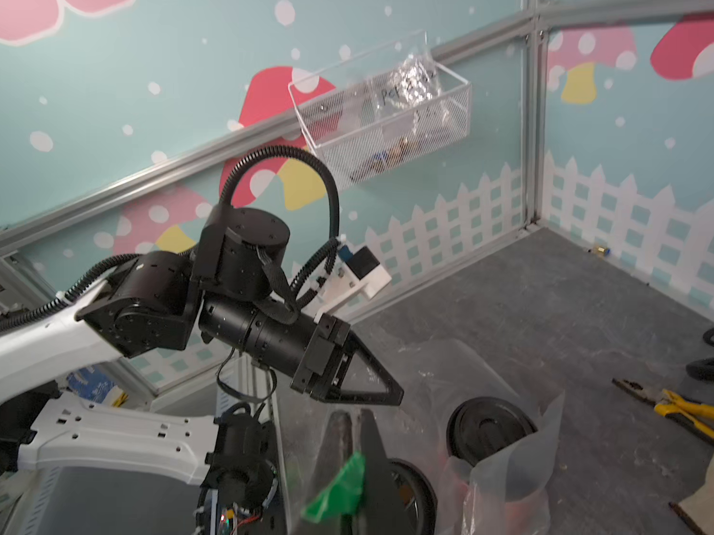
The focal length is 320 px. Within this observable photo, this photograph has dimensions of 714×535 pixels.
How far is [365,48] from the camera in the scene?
0.583 metres

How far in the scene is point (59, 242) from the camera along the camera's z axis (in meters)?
0.582

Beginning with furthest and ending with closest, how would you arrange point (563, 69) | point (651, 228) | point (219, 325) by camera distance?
point (563, 69) → point (651, 228) → point (219, 325)

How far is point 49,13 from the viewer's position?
0.441 m

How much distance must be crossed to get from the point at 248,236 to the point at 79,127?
1.582 ft

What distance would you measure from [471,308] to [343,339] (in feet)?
1.605

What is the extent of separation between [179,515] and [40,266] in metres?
0.484

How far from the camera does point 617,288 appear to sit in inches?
25.61

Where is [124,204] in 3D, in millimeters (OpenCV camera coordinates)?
(-430, -110, 585)

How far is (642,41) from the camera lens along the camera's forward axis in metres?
0.500

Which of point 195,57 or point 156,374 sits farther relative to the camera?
point 156,374

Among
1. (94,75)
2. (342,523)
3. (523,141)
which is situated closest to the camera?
(342,523)

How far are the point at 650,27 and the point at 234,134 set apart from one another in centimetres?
68.8

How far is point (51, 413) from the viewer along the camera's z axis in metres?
0.356

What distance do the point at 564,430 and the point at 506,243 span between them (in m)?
0.457

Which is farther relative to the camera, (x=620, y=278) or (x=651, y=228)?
(x=620, y=278)

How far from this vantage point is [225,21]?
0.504 metres

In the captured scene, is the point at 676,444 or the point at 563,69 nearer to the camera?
the point at 676,444

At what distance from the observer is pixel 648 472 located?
0.427 meters

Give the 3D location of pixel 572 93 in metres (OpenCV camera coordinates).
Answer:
(0.437, -0.330, 0.642)

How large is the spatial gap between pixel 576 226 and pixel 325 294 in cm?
70.5

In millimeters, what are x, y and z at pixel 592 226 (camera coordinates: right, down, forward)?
(523, -87, 716)

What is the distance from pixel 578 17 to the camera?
54.6 cm
